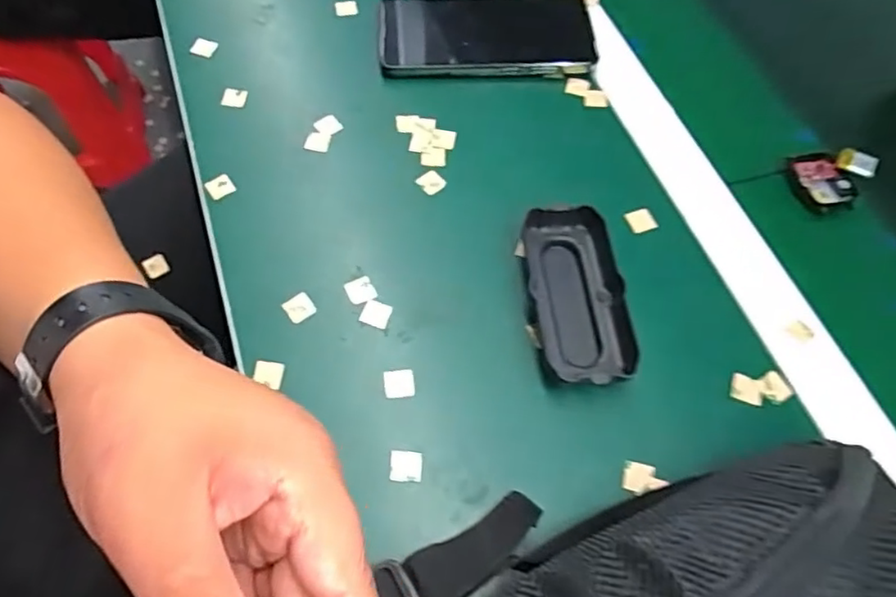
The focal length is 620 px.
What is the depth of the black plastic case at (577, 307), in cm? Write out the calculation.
Edge pixels: (555, 207), (594, 387)
Real span ≈ 10.9 cm
Span in the image = √((594 − 555)² + (387 − 207)²) = 184 px
Depth = focal length × real span ÷ span in the image = 620 × 10.9 ÷ 184 = 36.7 cm
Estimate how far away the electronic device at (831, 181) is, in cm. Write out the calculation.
Edge pixels: (783, 174), (878, 160)
Real span ≈ 6.6 cm
Span in the image = √((878 − 783)² + (174 − 160)²) = 96 px
Depth = focal length × real span ÷ span in the image = 620 × 6.6 ÷ 96 = 42.6 cm
